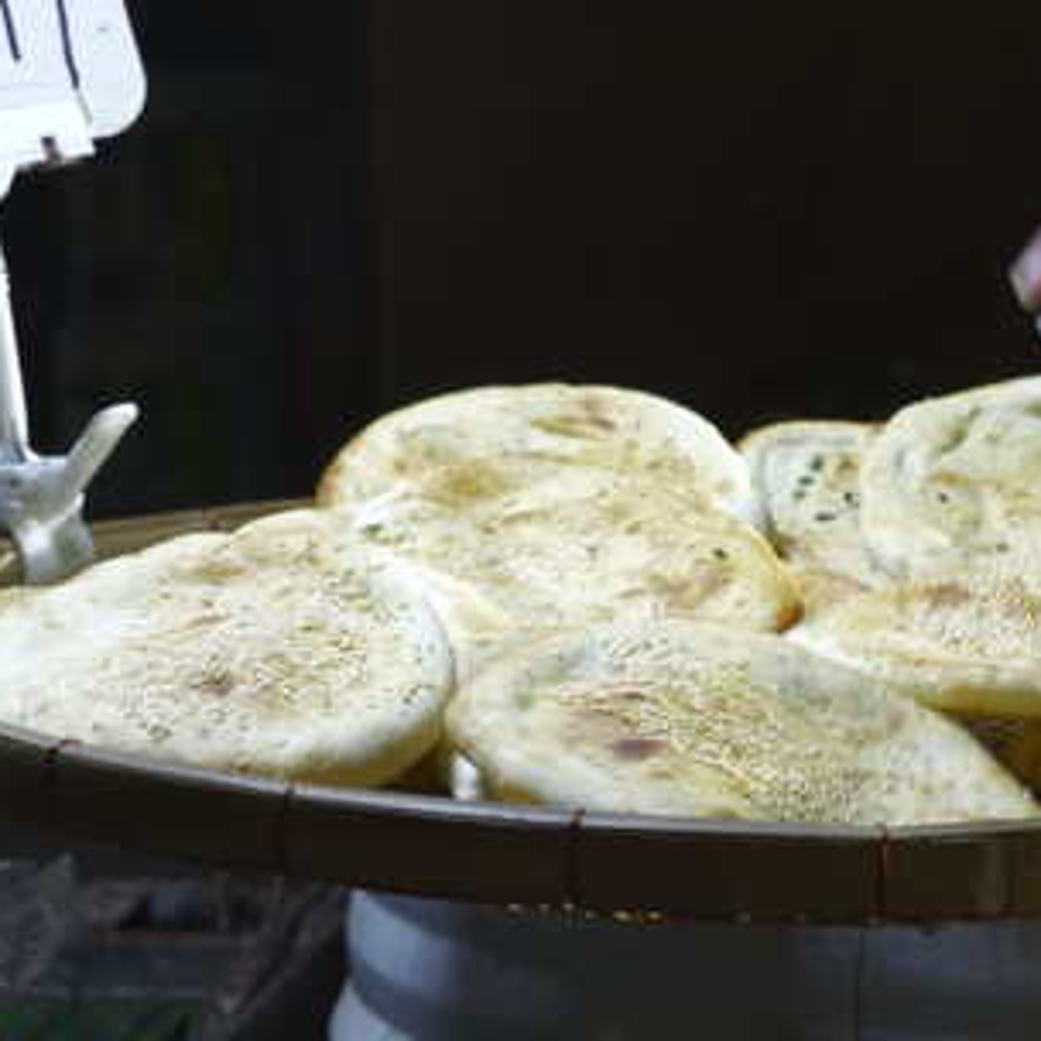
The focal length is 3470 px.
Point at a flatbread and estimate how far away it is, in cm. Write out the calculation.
Location: (717, 734)
Endpoints: (457, 700), (1039, 809)
Span in the image = √((1039 - 457)² + (809 - 700)²) = 592 px
Actual span ≈ 20.0 cm
Depth = focal length × actual span / span in the image = 3470 × 20.0 / 592 = 117.2 cm
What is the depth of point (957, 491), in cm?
143.6
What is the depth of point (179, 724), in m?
1.167
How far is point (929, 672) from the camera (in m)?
1.209
